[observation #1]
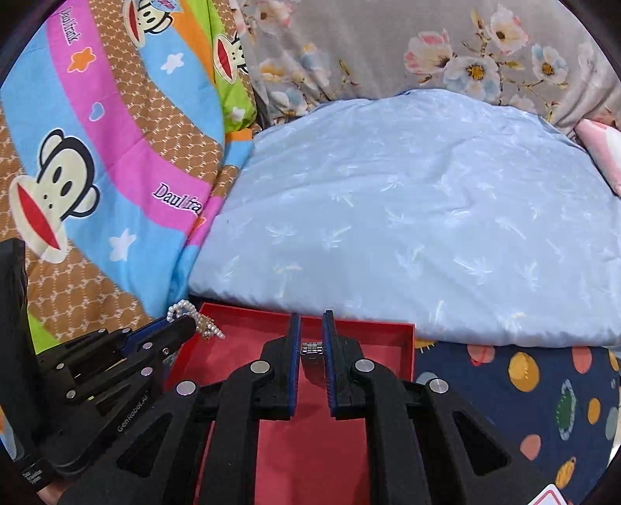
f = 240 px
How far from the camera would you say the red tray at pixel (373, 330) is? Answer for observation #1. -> 21.9 cm
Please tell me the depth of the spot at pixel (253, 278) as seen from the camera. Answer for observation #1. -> 29.5 cm
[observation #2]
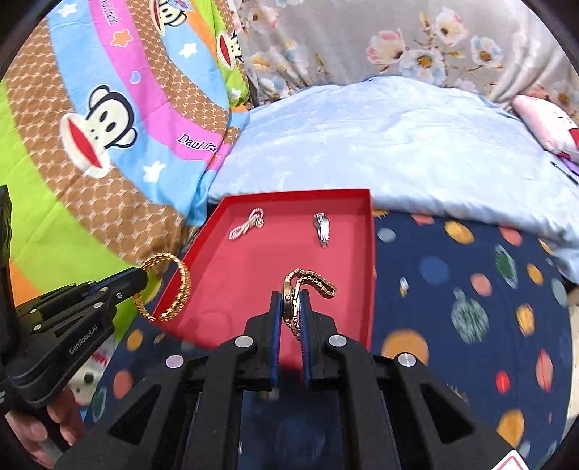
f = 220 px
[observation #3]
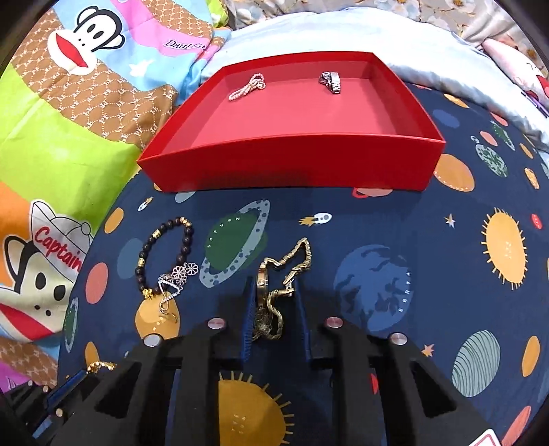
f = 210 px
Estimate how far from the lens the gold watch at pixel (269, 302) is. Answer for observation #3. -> 12.0 cm
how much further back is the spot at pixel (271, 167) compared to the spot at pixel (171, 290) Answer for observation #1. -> 20.6 cm
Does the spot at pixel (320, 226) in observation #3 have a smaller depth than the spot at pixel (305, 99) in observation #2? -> yes
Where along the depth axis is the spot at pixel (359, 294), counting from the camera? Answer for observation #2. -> 24.6 cm
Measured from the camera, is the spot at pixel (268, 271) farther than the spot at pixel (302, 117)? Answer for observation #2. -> no
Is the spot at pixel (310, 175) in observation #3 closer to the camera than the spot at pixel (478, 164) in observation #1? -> yes
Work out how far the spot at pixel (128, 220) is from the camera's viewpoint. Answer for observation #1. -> 33.0 cm
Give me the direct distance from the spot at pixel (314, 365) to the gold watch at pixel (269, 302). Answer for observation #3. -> 5.9 cm
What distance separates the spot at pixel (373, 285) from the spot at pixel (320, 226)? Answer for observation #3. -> 5.2 cm
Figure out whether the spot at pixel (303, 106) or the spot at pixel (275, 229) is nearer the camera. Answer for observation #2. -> the spot at pixel (275, 229)
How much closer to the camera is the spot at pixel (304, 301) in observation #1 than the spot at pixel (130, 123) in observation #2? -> 10.2 cm
